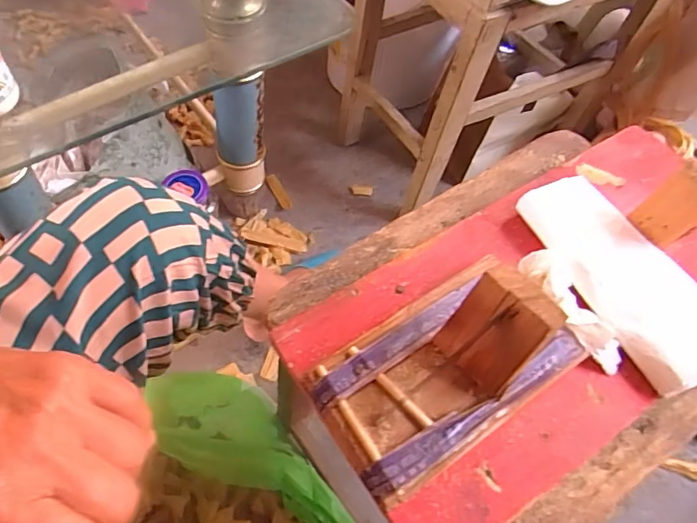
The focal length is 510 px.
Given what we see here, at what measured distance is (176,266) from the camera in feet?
1.278

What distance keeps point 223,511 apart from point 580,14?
43.34 inches

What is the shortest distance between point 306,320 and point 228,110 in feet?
1.500

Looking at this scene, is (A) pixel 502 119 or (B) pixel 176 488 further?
(A) pixel 502 119

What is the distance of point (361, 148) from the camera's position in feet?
3.350

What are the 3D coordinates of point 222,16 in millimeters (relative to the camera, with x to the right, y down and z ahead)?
(-150, -286, 570)

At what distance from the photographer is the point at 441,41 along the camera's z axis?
0.947 meters

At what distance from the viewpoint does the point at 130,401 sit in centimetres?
23.9

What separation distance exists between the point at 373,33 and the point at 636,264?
0.615 m

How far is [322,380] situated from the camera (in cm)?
30.8

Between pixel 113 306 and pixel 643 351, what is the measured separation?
14.14 inches

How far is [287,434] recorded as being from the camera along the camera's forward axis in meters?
0.620

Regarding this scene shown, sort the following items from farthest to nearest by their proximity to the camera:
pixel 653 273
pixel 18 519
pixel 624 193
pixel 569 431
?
pixel 624 193
pixel 653 273
pixel 569 431
pixel 18 519

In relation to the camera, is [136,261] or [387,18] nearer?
[136,261]

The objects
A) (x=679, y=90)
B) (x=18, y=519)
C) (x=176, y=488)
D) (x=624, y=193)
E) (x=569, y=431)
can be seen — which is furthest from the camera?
(x=679, y=90)

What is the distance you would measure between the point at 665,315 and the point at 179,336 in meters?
0.395

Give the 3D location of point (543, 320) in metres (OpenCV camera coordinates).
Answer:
(0.093, 0.029, 0.272)

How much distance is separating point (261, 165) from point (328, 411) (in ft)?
1.902

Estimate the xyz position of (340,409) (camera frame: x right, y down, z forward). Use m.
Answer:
(-0.007, 0.086, 0.302)

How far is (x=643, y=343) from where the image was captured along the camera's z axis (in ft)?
1.175

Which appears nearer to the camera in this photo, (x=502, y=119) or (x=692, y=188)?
(x=692, y=188)

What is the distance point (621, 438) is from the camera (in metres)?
0.356

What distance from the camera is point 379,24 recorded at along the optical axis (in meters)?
0.830
